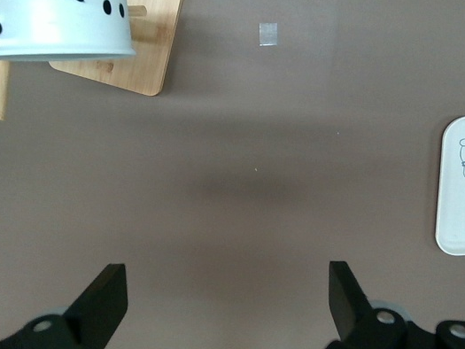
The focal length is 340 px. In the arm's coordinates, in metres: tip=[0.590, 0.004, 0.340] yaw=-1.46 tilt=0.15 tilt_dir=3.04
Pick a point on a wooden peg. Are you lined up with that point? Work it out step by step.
Wooden peg: at (2, 69)
Where the gripper would land: (251, 128)
Gap right in the picture ≈ -0.177 m
Gap up in the picture ≈ 0.094 m
Picture right, in the arm's axes = (cos(yaw), sin(yaw)) = (cos(-1.46), sin(-1.46)) = (0.111, -0.994)
Picture up, in the arm's axes = (-sin(yaw), cos(yaw)) = (0.994, 0.111)
Move = gap right * picture right + gap up * picture up = -0.177 * (0.111, -0.994) + 0.094 * (0.994, 0.111) = (0.074, 0.186) m
Target = tip + move = (0.590, 0.004) + (0.074, 0.186) = (0.664, 0.190) m
Length of the move = sqrt(0.074^2 + 0.186^2) = 0.200 m
Lined up (within 0.02 m)? 0.200 >= 0.02, so no
